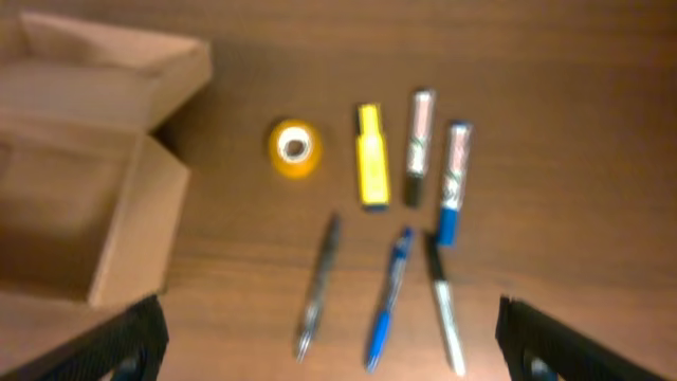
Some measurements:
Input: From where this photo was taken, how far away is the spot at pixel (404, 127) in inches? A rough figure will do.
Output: It's roughly 15 in from the lens.
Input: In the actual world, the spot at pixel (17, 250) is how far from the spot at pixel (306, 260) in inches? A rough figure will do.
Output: That's roughly 11 in.
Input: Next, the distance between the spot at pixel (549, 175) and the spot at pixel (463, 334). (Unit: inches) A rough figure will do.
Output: Best guess: 8 in.
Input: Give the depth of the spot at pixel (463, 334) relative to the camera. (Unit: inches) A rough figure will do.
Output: Its depth is about 13 in.
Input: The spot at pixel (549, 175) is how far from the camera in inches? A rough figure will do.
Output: Roughly 15 in from the viewpoint.
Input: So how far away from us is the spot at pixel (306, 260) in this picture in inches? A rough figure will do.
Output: I'd say 14 in.
